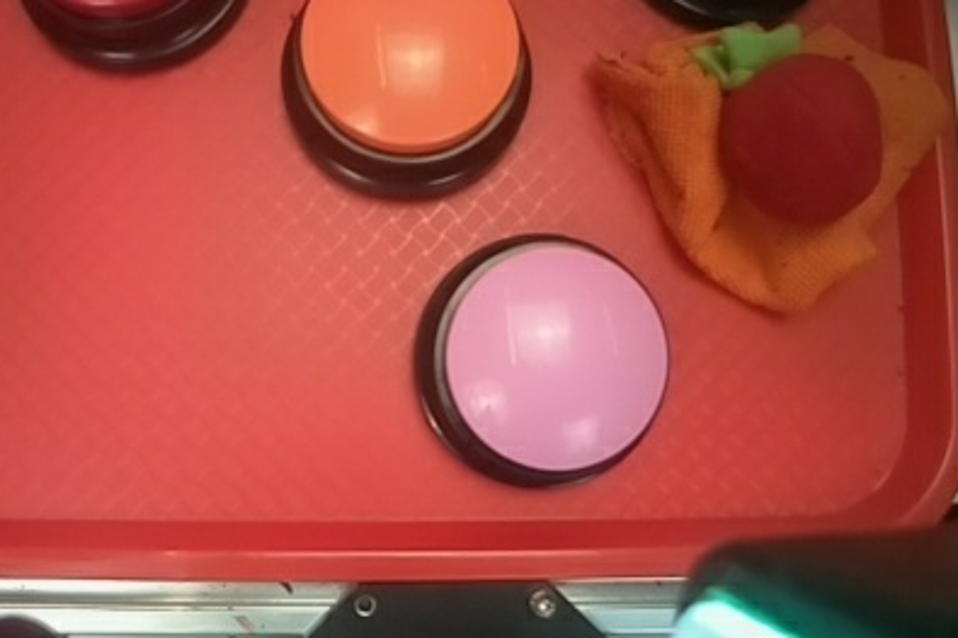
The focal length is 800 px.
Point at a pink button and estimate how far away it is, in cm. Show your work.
Location: (551, 357)
Opposite edges: (415, 361), (668, 361)
Size in pixels = 668 - 415 = 253 px
Physical size ≈ 8.3 cm
Distance = focal length × physical size / size in pixels = 800 × 8.3 / 253 = 26.2 cm
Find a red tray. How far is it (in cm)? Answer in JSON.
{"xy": [141, 418], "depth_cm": 28.7}
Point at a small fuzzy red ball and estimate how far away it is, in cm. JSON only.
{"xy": [799, 139], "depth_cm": 23.3}
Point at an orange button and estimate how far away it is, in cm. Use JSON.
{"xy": [408, 59], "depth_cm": 25.6}
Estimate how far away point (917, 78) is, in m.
0.271
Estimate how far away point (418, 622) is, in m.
0.270
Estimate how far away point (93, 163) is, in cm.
29.0
